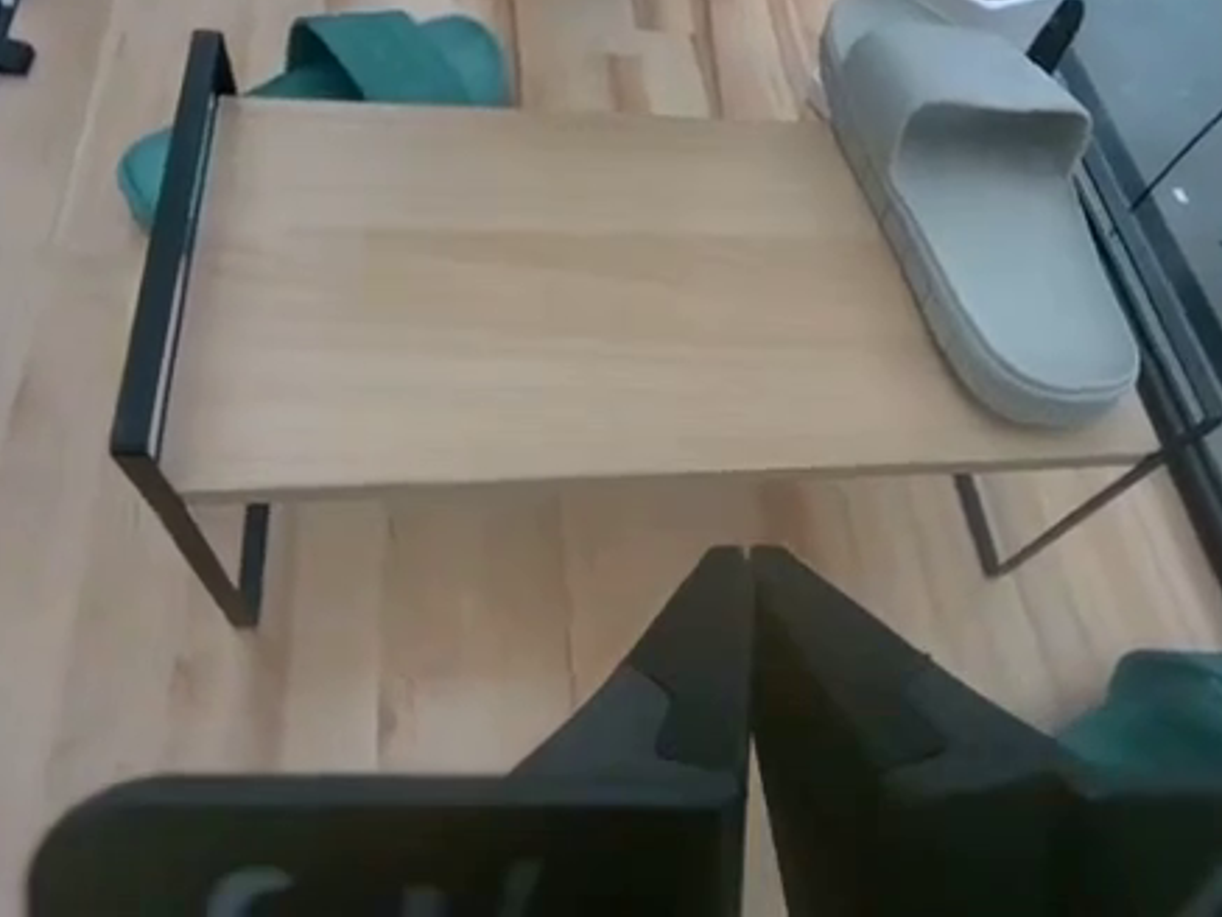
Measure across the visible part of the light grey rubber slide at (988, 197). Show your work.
True size ≈ 9.8 cm
Edge pixels: (892, 245), (1080, 152)
Apparent size = √((1080 − 892)² + (245 − 152)²) = 210 px
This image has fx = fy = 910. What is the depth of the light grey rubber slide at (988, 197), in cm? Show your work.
Depth = focal length × true size / apparent size = 910 × 9.8 / 210 = 42.5 cm
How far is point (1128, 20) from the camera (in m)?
2.411
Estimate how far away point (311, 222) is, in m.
0.374
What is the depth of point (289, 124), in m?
0.399
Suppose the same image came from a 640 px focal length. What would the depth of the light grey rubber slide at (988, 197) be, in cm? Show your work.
Depth = focal length × true size / apparent size = 640 × 9.8 / 210 = 29.9 cm
